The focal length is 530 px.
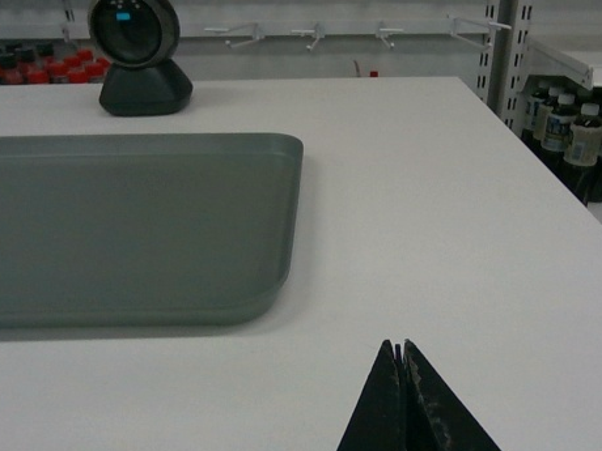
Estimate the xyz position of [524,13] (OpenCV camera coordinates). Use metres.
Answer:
(0.484, -0.462, 1.103)

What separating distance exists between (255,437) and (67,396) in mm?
92

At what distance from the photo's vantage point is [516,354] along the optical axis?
24.8cm

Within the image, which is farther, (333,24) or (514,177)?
(333,24)

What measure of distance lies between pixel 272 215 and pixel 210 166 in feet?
0.36

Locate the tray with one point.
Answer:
(102, 222)

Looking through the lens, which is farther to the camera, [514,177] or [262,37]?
[262,37]

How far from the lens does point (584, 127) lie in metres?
0.93

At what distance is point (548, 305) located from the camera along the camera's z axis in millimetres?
280

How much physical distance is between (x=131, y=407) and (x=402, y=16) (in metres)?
1.08

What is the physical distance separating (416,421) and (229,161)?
40.9 cm

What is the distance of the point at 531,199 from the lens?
39.7 cm

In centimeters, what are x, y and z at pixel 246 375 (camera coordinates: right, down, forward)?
(-2.5, 7.1, 24.6)

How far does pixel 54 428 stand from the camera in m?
0.23

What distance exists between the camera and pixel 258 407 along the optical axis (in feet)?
0.75

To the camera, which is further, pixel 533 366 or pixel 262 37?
pixel 262 37

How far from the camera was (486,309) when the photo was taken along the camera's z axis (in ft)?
0.92

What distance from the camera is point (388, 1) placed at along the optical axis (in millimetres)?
1111
